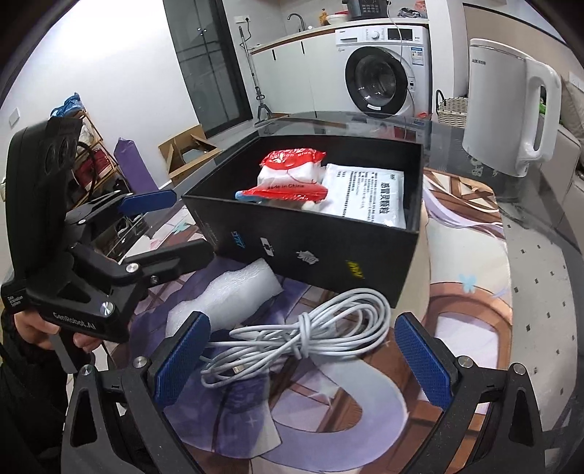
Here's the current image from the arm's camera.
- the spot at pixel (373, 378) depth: 119 mm.
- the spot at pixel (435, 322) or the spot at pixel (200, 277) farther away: The spot at pixel (200, 277).
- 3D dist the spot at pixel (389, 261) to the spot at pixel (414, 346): 49 mm.
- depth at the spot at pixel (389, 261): 116 mm.
